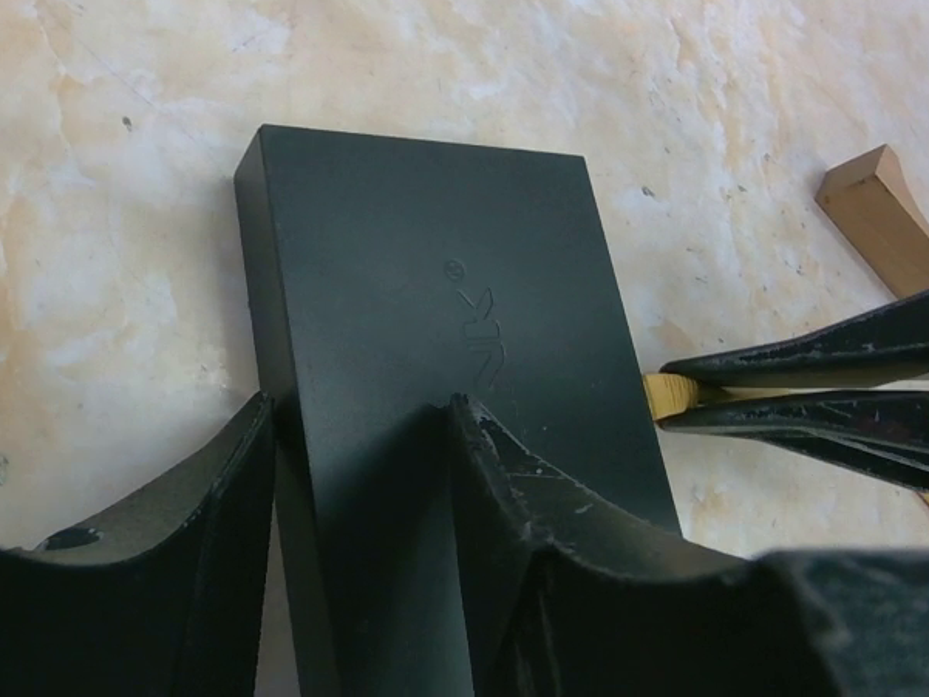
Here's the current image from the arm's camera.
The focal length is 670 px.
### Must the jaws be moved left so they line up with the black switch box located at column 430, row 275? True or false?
false

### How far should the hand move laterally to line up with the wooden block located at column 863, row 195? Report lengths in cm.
right by 20.9 cm

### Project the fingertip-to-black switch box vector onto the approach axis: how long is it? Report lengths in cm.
3.1 cm

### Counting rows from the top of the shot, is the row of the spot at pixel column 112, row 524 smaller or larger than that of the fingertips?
larger

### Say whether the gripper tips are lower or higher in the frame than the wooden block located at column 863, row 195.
lower

